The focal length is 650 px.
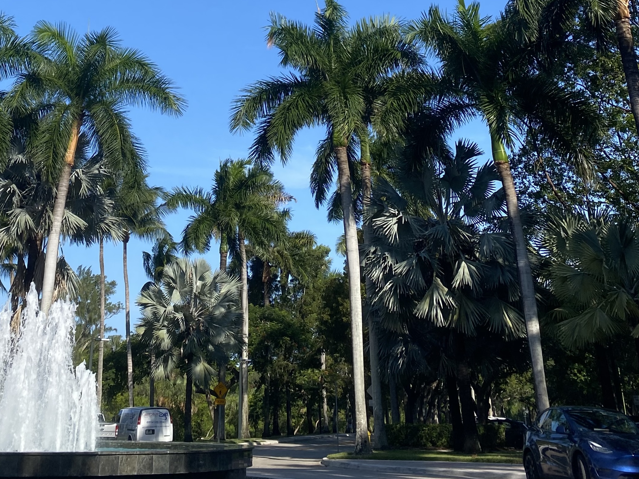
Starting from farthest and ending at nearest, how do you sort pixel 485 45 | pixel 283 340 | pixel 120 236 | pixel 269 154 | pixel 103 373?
pixel 103 373 > pixel 283 340 > pixel 120 236 > pixel 269 154 > pixel 485 45

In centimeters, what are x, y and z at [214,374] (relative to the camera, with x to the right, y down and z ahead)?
(-551, 707, 3362)

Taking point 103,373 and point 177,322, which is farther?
point 103,373

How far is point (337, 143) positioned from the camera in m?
23.0

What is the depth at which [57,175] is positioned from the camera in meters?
23.6

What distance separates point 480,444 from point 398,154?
11411 millimetres

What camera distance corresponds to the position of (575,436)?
11.3 meters

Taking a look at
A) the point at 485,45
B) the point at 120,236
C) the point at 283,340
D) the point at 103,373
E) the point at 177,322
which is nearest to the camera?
the point at 485,45

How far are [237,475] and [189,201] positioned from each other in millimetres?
29813

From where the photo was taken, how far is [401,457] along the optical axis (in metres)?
20.4

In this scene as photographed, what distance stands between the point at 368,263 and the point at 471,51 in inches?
319

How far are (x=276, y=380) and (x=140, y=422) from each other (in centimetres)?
2208

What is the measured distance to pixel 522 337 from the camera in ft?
72.2

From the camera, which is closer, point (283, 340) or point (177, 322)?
point (177, 322)

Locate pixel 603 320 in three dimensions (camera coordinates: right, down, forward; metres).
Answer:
(7.66, 2.18, 17.76)

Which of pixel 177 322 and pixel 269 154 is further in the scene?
pixel 177 322

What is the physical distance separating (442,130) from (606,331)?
821 centimetres

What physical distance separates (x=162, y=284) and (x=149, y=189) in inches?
368

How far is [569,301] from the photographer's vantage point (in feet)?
66.8

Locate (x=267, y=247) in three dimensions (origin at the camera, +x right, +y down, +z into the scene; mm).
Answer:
(-3175, 493, 39467)

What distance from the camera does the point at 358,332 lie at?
21.6 m

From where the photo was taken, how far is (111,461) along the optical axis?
8.38 m

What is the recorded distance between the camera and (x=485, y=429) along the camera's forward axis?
84.0 ft
